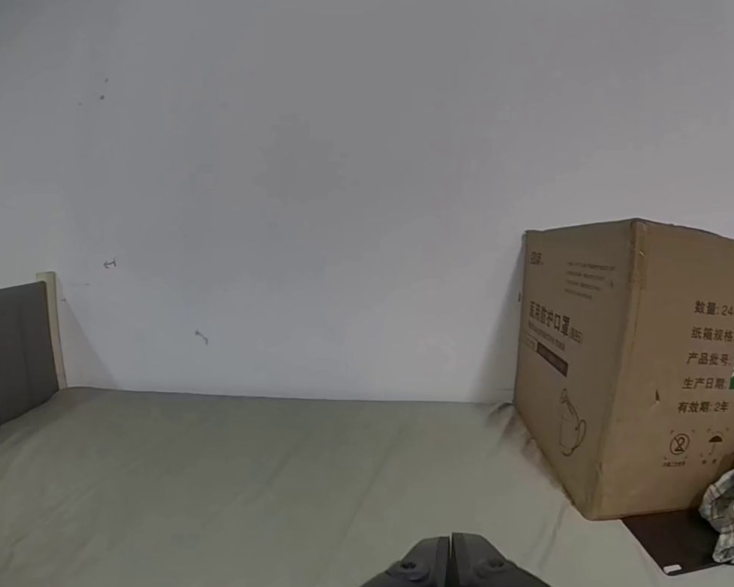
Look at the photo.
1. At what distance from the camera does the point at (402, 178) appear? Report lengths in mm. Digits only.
1132
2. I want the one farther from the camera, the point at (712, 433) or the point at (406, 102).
point at (406, 102)
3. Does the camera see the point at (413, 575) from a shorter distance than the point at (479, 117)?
yes
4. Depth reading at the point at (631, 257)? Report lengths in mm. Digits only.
531
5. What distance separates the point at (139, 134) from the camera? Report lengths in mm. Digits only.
1197
